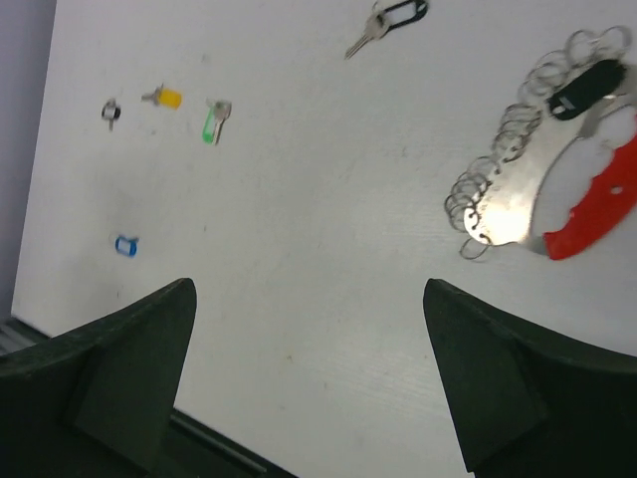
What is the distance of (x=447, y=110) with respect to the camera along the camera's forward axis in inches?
12.84

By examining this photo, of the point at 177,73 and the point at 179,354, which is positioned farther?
the point at 177,73

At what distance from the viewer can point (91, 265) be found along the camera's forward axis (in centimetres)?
61.0

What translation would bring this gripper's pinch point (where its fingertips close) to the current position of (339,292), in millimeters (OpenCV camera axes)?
(25, 32, 215)

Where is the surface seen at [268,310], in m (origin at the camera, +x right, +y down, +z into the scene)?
(-0.050, 0.075, 0.408)

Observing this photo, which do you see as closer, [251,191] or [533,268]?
[533,268]

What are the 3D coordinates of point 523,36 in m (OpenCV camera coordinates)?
(0.160, -0.155, 0.299)

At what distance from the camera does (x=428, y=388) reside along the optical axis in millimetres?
312

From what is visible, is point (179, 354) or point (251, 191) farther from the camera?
point (251, 191)

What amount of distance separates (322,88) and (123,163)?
0.354 m

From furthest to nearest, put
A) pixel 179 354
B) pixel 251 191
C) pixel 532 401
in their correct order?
1. pixel 251 191
2. pixel 179 354
3. pixel 532 401

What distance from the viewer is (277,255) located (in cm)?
40.9

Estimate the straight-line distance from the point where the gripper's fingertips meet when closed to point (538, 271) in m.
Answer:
0.207

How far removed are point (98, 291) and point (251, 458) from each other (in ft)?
1.171

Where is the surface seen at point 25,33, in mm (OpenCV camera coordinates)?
(-579, -406, 771)

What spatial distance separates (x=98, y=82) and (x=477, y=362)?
0.749 metres

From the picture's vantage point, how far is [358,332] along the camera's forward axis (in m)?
0.350

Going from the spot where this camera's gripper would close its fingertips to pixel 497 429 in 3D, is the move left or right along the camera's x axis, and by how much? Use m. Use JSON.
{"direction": "right", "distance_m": 0.045}

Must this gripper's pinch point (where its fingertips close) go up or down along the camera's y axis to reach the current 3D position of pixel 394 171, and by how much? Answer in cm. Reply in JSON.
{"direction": "up", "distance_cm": 7.7}

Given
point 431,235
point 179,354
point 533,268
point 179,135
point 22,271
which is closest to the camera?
point 179,354

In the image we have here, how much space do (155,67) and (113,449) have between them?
59.3 centimetres

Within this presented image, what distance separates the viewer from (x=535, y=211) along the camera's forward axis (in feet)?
0.926

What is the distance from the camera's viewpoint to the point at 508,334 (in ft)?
0.292

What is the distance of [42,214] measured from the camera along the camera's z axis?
72.5 centimetres

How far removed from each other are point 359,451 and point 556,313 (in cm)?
19.8

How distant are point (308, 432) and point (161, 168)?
382mm

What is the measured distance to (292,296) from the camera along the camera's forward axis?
0.393 m
